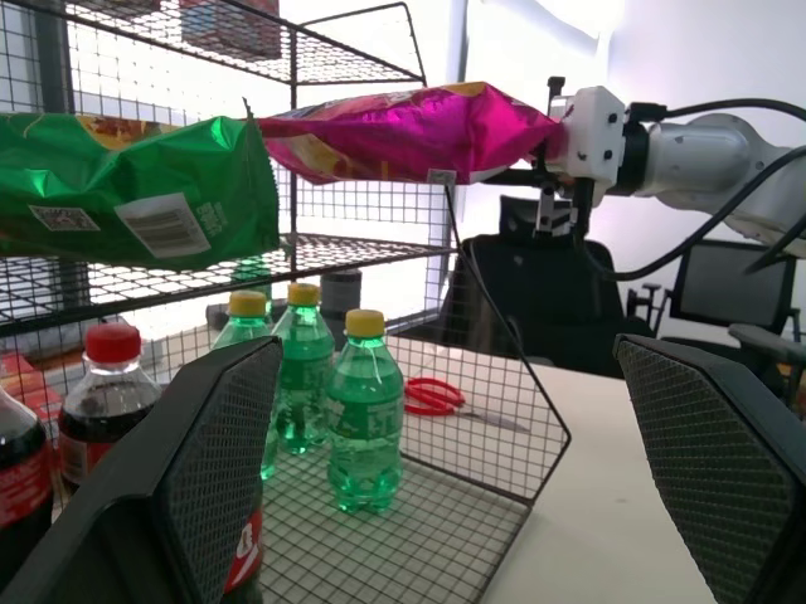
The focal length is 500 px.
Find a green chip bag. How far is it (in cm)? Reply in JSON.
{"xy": [98, 189], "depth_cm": 15.1}
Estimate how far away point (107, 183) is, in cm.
15.2
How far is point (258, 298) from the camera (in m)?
0.395
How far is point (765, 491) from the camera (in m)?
0.062
